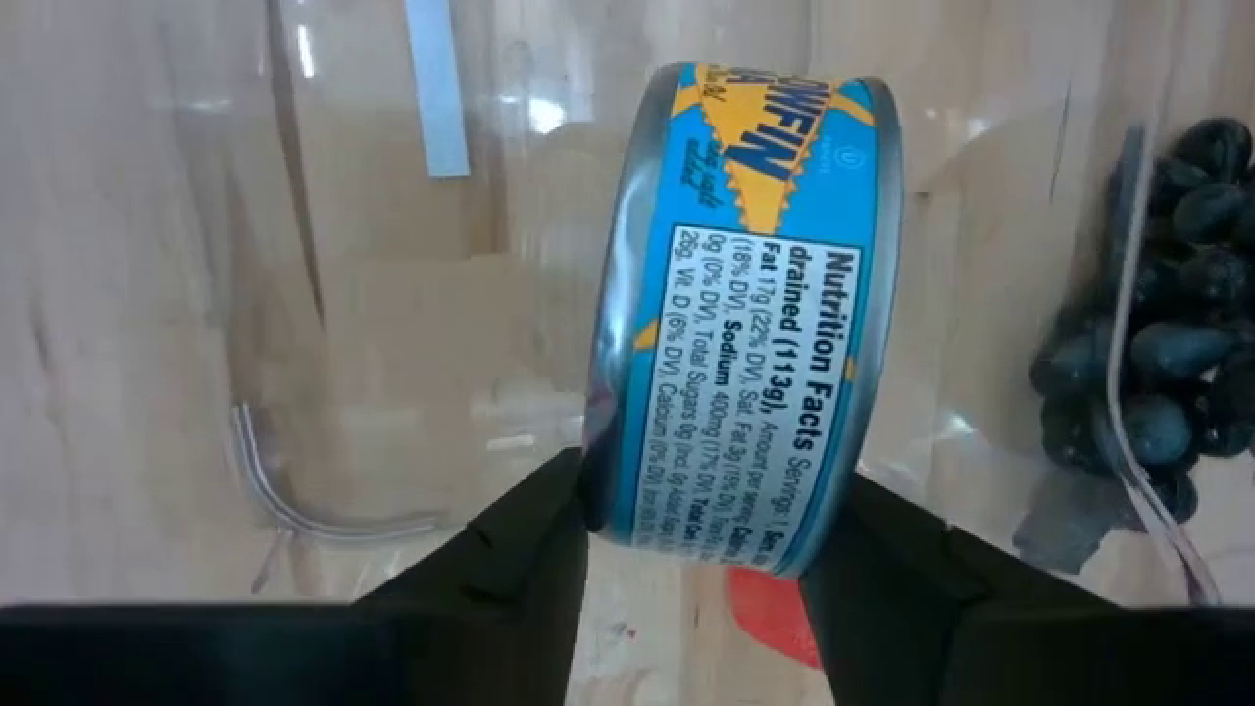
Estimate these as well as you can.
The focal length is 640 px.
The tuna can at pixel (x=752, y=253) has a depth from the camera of 0.076 meters.
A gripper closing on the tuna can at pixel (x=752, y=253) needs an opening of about 0.035 meters.
